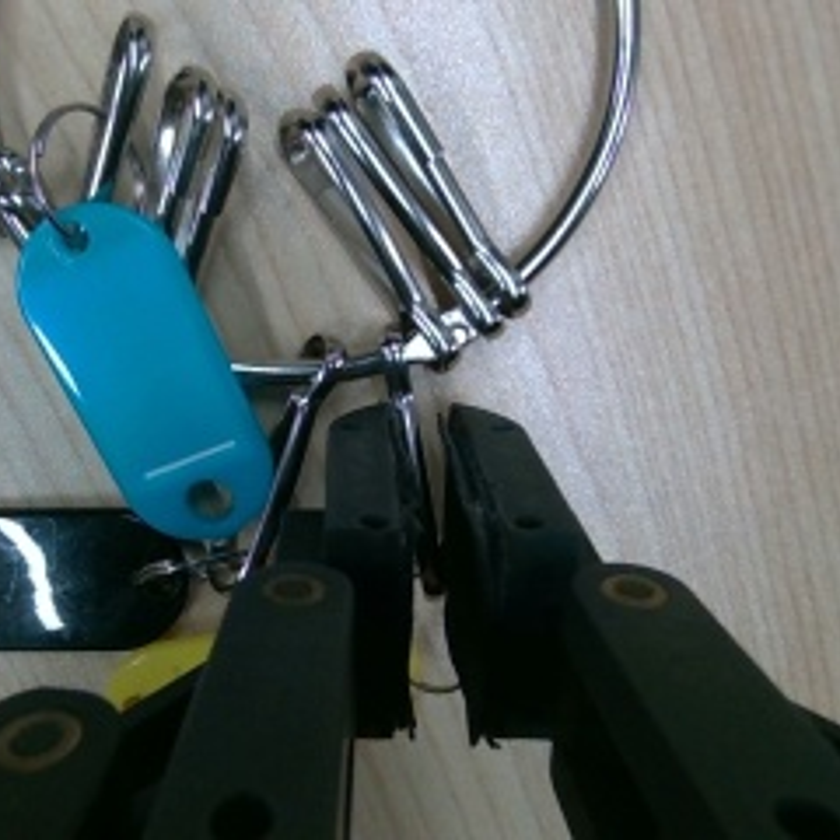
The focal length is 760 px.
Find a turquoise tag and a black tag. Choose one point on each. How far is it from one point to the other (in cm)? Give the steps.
Turquoise tag: at (138, 376), depth ≈ 9.7 cm
Black tag: at (8, 579), depth ≈ 11.0 cm
Difference across the image ≈ 3.7 cm
Depth difference = 11.0 − 9.7 = 1.3 cm
Distance = √(difference across the image² + depth difference²) = √(3.7² + 1.3²) = 3.9 cm
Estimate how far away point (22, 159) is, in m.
0.101
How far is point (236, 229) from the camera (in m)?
0.105
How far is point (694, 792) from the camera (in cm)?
4.8
